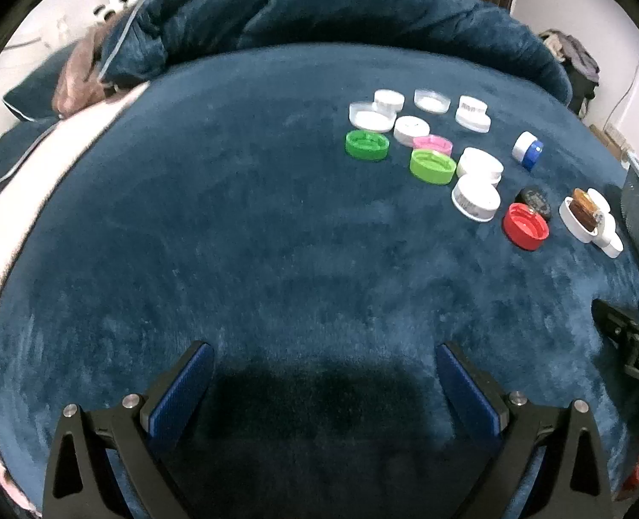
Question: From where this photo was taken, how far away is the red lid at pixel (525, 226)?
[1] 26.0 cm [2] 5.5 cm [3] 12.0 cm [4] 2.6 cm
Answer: 3

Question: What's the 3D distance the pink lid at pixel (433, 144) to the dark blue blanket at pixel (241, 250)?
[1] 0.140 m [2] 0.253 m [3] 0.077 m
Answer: 1

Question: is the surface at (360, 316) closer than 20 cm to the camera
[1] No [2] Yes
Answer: 2

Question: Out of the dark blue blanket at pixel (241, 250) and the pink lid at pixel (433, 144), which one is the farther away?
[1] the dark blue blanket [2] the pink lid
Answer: 2

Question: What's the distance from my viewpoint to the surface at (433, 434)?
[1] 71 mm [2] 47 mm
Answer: 1

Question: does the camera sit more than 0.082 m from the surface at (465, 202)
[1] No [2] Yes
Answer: 2

